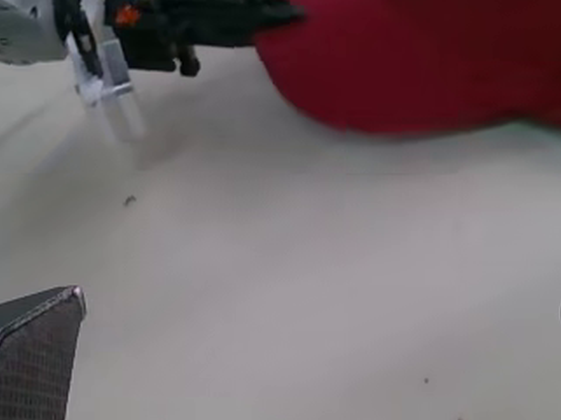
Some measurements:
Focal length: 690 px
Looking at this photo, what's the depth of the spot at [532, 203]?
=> Approximately 0.367 m.
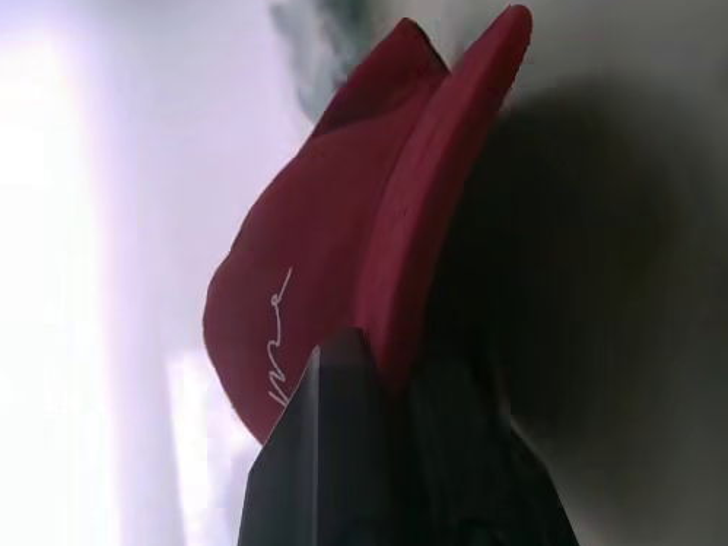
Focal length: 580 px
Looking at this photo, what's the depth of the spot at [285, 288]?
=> Approximately 0.165 m.
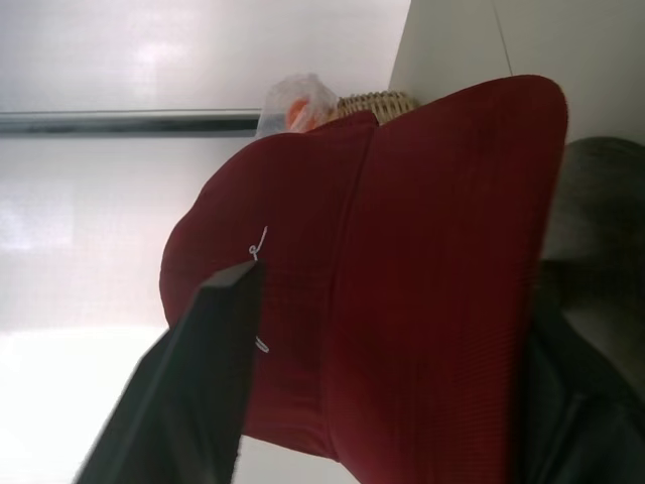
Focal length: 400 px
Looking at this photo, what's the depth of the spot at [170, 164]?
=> Approximately 0.851 m.
